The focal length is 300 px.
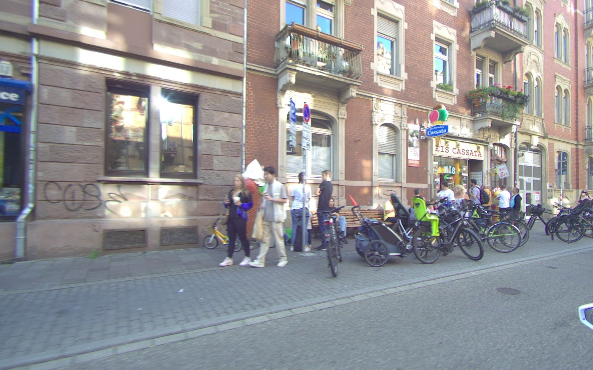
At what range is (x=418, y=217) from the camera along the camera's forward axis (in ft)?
20.4

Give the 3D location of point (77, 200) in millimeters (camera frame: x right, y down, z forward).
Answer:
(-4364, 248, 6003)

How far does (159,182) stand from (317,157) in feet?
15.3

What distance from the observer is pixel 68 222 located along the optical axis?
19.1ft

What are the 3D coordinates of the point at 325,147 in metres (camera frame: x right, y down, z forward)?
(0.87, -1.21, 9.65)

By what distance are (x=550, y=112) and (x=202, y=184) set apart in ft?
64.7

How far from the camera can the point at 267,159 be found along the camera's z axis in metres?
8.22

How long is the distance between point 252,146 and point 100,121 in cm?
336

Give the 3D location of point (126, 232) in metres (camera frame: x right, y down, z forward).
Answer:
(-3.68, 0.92, 6.48)

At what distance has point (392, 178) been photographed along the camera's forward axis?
11003 mm

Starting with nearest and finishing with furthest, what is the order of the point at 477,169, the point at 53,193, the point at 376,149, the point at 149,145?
the point at 53,193 < the point at 149,145 < the point at 376,149 < the point at 477,169

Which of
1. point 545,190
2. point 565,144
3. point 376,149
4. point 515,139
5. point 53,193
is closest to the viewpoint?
point 53,193

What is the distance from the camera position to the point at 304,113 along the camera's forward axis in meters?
6.73

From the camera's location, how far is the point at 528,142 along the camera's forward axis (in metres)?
15.9

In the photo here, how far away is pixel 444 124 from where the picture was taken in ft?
34.7

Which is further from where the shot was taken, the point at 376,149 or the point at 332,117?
the point at 376,149

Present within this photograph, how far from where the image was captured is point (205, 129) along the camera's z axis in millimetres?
7218

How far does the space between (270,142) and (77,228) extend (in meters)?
4.65

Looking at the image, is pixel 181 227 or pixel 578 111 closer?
pixel 181 227

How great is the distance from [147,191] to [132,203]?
40 centimetres

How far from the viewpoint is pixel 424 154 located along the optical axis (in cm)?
1157

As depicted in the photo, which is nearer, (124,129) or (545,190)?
(124,129)

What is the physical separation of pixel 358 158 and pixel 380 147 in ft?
4.31
